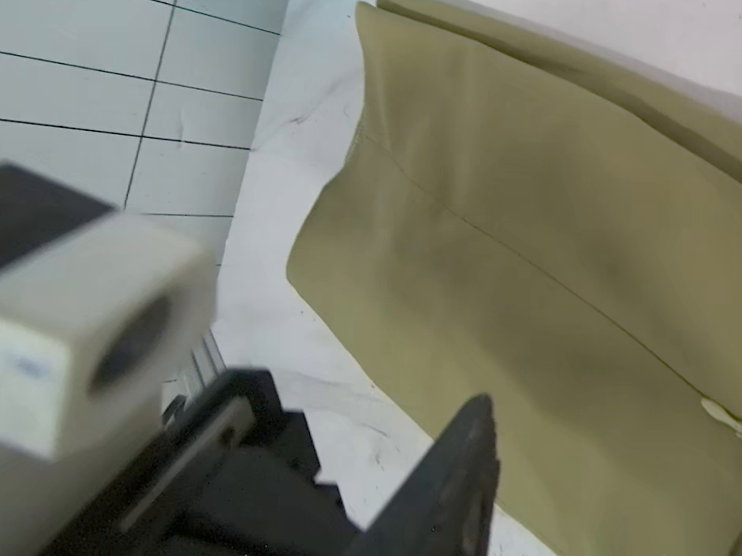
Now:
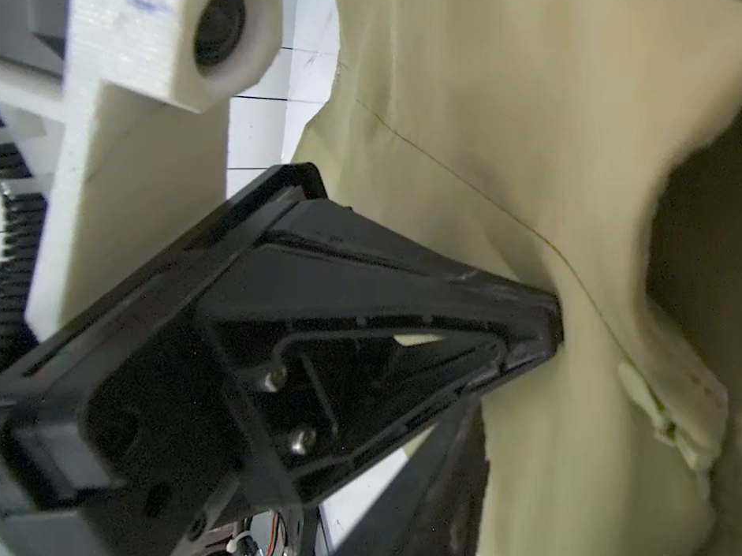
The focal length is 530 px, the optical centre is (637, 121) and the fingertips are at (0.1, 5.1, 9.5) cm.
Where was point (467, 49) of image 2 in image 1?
[555, 184]
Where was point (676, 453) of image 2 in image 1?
out of view
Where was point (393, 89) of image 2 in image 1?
[458, 184]
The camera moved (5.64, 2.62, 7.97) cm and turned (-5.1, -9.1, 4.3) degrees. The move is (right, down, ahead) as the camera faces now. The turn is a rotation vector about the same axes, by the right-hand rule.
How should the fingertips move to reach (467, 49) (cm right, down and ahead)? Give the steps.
In image 1: (555, 184)
Lens distortion: small
Corrected for the turn = (555, 184) rotated by (5.1, 9.1, -4.3) degrees = (643, 139)
Disparity in x = 643 − 467 = 176 px
Pixels from centre = 643 − 637 = 6 px
Depth = (focal length × move right − pixels from centre × move ahead) ÷ disparity = (530 × 5.64 − 6 × 7.97) ÷ 176 = (2989.2 − 47.82) ÷ 176 = 2941.38 ÷ 176 = 16.7 cm
Right of the camera ≈ -5.3 cm
Down from the camera ≈ -2.1 cm
Offset = (right, down, depth) − fingertips = (-5.3, -2.1, 16.7) − (0.1, 5.1, 9.5) = (-5.4, -7.2, 7.2) cm
Between the fingers? no
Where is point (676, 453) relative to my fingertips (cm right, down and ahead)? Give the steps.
In image 1: out of view, so can't triangulate
Estimated depth ≈ 9.8 cm
Right of the camera ≈ 0.7 cm
Down from the camera ≈ 5.7 cm
Offset = (right, down, depth) − fingertips = (0.7, 5.7, 9.8) − (0.1, 5.1, 9.5) = (0.6, 0.6, 0.3) cm
Between the fingers? yes
